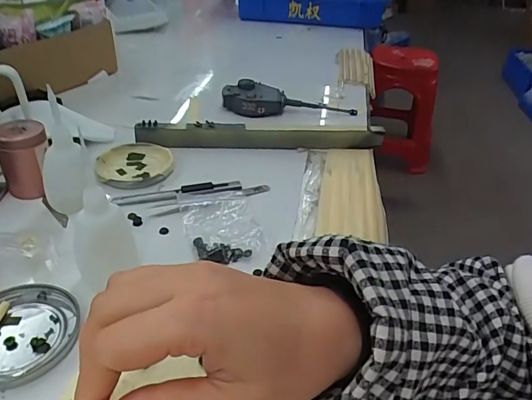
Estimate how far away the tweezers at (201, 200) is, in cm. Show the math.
Edges: (146, 214), (269, 187)
Real span across the view ≈ 12.5 cm
Span in pixels = √((269 − 146)² + (214 − 187)²) = 126 px
Focal length ≈ 430 px
Distance from the camera = focal length × real span ÷ span in pixels = 430 × 12.5 ÷ 126 = 42.7 cm
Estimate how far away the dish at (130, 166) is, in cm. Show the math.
Edges: (95, 169), (174, 163)
Real span across the view ≈ 8.6 cm
Span in pixels = √((174 − 95)² + (169 − 163)²) = 79 px
Distance from the camera = focal length × real span ÷ span in pixels = 430 × 8.6 ÷ 79 = 46.8 cm
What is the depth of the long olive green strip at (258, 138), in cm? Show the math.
Edges: (134, 133), (383, 136)
Real span across the view ≈ 29.8 cm
Span in pixels = √((383 − 134)² + (136 − 133)²) = 249 px
Distance from the camera = focal length × real span ÷ span in pixels = 430 × 29.8 ÷ 249 = 51.5 cm
